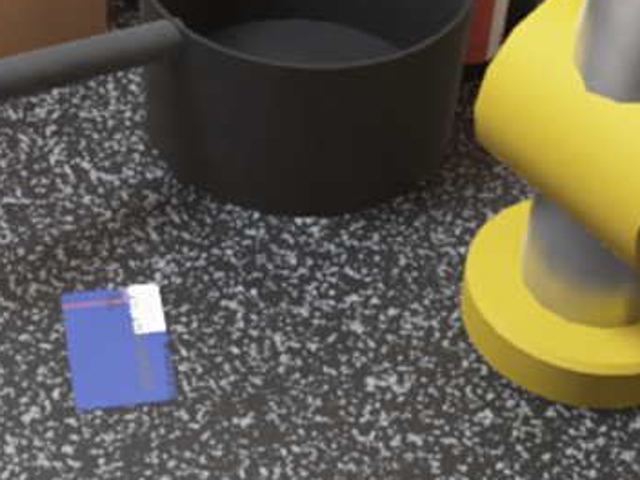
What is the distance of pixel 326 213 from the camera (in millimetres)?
1020

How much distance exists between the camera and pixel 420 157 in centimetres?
103.0

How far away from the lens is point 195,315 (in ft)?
3.144

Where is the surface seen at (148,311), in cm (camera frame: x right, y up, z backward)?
(-9.5, -4.0, -95.7)

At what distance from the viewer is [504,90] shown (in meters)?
0.865

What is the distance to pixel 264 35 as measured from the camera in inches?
44.89

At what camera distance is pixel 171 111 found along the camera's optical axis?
1.009 metres

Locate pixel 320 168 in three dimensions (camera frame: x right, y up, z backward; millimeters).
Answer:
(1, 41, -993)

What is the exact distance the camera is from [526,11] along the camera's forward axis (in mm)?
1160

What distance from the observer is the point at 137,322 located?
0.950 metres
